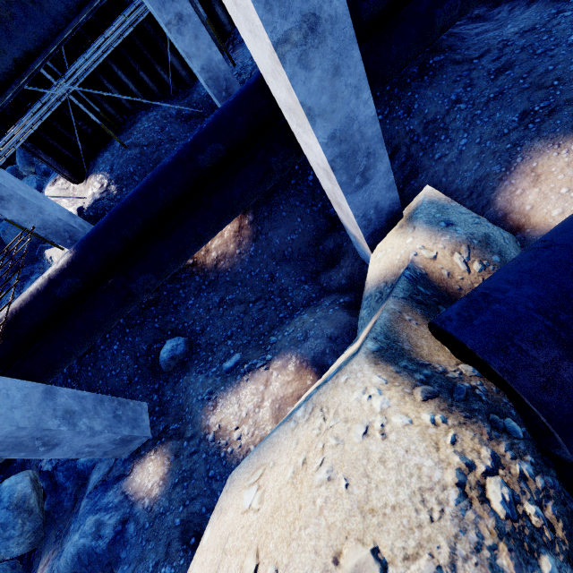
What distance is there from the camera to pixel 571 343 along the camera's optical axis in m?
1.35

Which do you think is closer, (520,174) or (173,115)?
(520,174)

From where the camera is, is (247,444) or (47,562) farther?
(47,562)

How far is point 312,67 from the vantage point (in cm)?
220

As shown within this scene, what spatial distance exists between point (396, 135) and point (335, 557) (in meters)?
5.90

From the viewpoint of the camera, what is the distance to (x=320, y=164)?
3.04m

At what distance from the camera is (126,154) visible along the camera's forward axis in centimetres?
850

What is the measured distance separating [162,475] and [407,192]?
6.25 m

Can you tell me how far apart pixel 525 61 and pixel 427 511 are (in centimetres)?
629

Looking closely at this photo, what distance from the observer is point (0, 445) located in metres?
3.26

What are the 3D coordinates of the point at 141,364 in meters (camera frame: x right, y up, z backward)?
(-3.26, -1.75, -6.41)

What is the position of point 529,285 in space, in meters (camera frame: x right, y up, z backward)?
(1.33, 0.01, -1.57)

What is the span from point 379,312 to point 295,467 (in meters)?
1.32

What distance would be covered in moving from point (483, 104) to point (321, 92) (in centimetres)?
373

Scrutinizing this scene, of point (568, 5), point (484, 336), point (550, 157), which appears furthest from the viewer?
point (568, 5)

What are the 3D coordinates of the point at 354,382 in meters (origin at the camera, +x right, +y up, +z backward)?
(0.31, -0.44, -1.31)

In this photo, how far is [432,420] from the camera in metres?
1.24

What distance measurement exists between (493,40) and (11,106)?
11.8m

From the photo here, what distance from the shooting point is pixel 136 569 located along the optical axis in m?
3.78

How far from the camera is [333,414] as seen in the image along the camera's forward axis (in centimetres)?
125

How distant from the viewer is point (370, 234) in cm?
373

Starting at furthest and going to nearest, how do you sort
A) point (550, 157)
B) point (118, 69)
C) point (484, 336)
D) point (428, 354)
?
point (118, 69) → point (550, 157) → point (428, 354) → point (484, 336)

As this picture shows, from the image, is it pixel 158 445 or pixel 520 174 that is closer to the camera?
pixel 520 174
